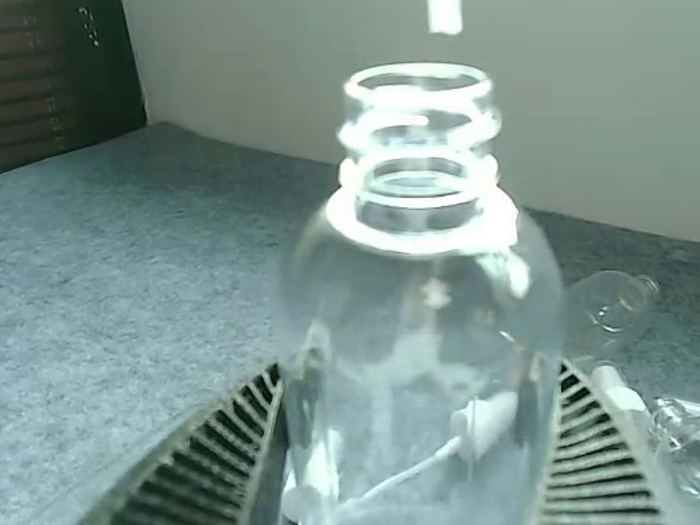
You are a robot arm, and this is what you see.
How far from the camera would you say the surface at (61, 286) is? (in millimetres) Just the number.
429
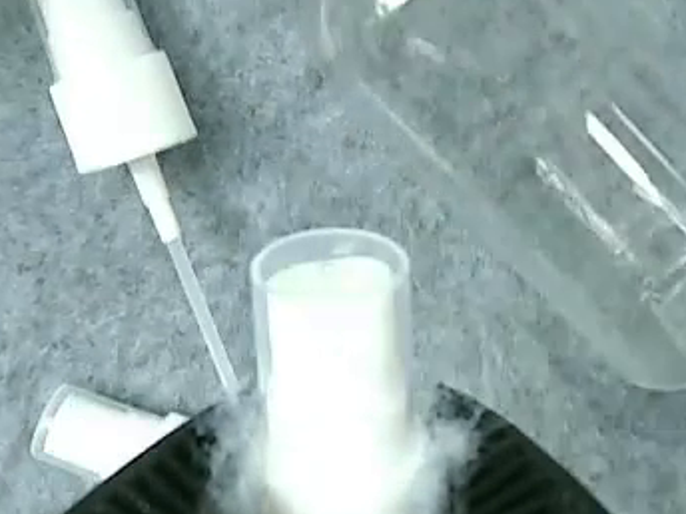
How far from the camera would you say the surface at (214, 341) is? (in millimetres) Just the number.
195
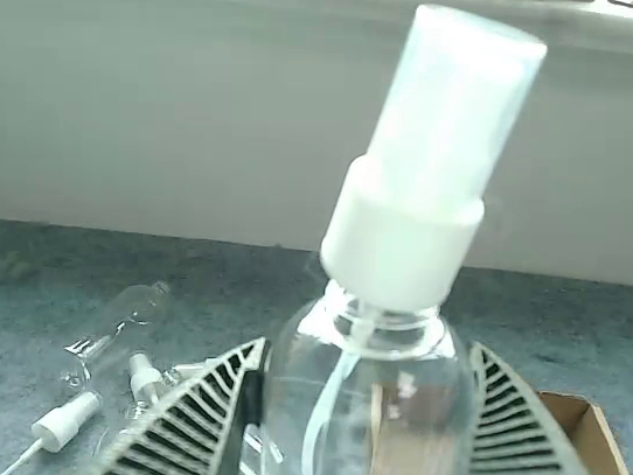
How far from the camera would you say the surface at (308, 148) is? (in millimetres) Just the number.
503
